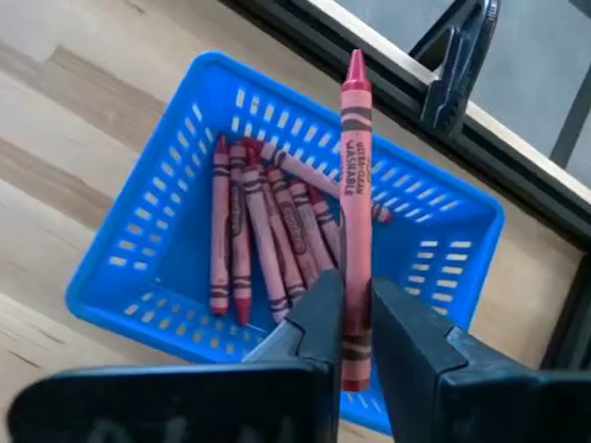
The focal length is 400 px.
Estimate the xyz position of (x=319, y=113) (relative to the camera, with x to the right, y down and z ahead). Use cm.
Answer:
(1.1, -4.6, 16.9)

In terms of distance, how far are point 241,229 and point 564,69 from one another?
1.59 metres

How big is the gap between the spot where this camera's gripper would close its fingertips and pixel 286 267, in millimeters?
98

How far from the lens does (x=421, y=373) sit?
0.213 ft

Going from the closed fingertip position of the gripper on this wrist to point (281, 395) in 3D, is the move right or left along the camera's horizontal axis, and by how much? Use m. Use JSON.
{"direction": "left", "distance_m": 0.021}

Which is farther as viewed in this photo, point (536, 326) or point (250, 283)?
point (536, 326)

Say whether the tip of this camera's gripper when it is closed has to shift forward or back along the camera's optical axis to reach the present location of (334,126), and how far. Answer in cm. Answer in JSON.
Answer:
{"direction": "forward", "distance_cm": 6.5}

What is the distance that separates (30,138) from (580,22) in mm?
1791

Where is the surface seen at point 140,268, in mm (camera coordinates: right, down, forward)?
(-68, 21, 184)

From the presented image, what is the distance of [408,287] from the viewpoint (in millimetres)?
215

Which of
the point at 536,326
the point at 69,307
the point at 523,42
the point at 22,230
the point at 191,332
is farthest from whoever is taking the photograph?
the point at 523,42

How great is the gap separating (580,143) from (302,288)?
1.52m

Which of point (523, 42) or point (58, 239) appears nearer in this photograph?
point (58, 239)

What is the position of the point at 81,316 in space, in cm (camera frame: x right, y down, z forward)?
(-7.5, 3.3, 14.6)

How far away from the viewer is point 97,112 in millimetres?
209

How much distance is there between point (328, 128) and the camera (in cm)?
17.6

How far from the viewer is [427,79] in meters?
0.23

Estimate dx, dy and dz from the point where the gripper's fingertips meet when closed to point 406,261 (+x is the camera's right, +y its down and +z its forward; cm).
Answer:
(4.4, 0.4, 11.3)

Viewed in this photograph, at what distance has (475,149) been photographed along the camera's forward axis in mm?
225

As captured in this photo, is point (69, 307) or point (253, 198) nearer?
point (69, 307)

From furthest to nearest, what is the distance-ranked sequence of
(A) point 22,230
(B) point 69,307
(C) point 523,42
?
(C) point 523,42 → (A) point 22,230 → (B) point 69,307

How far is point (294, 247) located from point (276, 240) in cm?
1.0

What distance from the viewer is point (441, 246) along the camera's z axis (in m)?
0.21

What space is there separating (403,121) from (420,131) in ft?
0.04

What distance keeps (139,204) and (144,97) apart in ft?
0.27

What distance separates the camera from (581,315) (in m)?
0.23

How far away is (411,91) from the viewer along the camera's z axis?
0.23 meters
